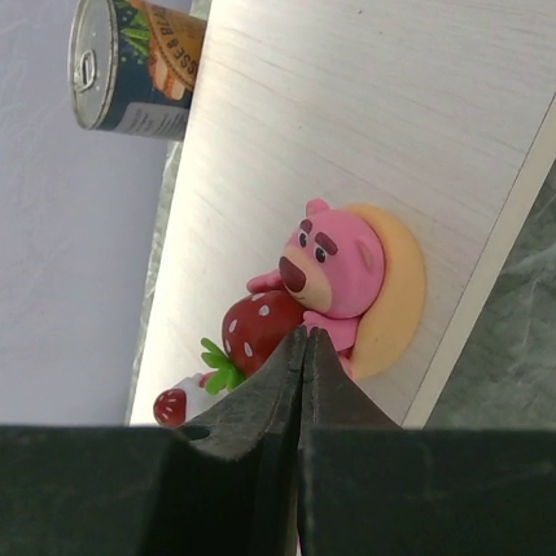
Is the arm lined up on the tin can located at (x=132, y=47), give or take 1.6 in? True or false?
False
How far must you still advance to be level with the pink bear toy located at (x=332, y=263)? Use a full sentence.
The axial distance from the jaws to the pink bear toy located at (x=332, y=263) is 1.8 cm.
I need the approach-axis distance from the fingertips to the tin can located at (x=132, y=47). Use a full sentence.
Looking down the gripper's axis, the fingertips are behind the tin can located at (x=132, y=47) by 17.1 cm.
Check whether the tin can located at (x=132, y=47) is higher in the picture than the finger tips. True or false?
True.
